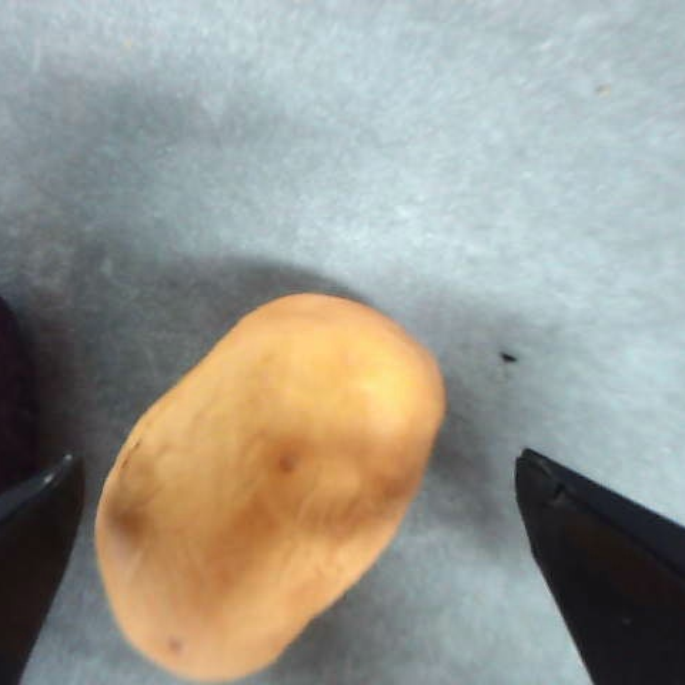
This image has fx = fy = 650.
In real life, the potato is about 8.9cm long.
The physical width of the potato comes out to 5.6cm.
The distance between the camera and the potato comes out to 12.4cm.
